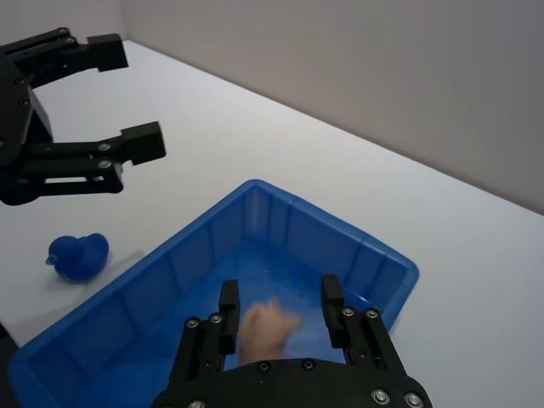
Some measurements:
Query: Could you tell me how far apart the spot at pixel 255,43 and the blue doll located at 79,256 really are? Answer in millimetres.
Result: About 462 millimetres, straight-line.
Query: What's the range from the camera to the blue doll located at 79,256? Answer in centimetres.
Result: Roughly 30.7 centimetres from the viewpoint.
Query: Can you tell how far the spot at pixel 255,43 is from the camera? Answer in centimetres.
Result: Estimated at 59.0 centimetres.
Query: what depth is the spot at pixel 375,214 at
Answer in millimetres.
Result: 414 millimetres.
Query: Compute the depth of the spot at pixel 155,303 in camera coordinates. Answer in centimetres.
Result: 28.2 centimetres from the camera.
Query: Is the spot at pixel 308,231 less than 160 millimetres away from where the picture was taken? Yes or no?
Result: No.
